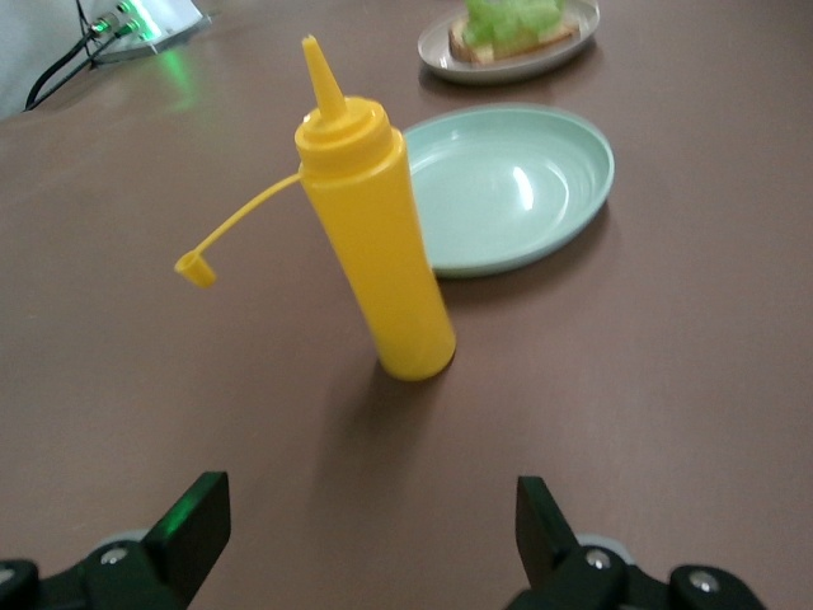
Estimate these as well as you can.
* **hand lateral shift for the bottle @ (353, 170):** left by 10 mm
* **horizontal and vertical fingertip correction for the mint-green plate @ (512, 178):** right by 93 mm, up by 134 mm
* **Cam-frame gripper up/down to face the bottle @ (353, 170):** up
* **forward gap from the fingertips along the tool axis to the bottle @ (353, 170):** 33 mm
